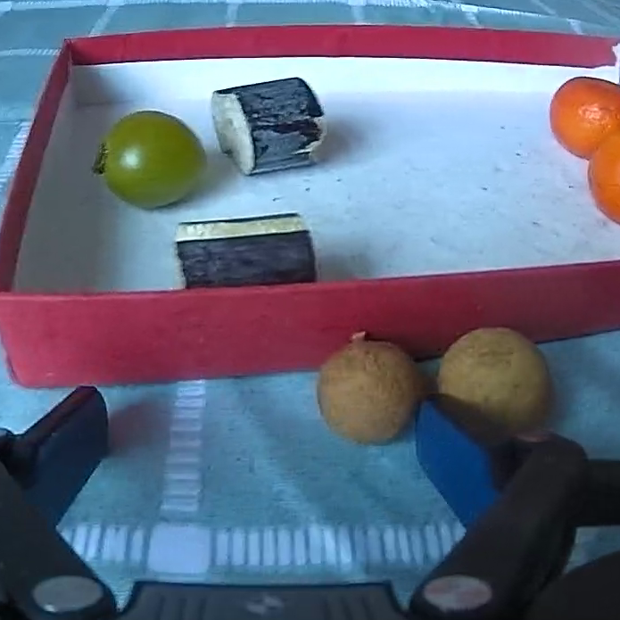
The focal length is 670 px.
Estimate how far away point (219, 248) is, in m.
0.16
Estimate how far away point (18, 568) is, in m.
0.06
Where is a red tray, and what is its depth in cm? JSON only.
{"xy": [443, 186], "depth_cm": 25.1}
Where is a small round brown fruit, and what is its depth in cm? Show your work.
Position in the image: (369, 383)
Opposite edges: (336, 433), (399, 349)
Span in the image = √((399 − 336)² + (433 − 349)²) = 105 px
True span ≈ 2.4 cm
Depth = focal length × true span ÷ span in the image = 670 × 2.4 ÷ 105 = 15.3 cm
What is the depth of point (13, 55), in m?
0.37
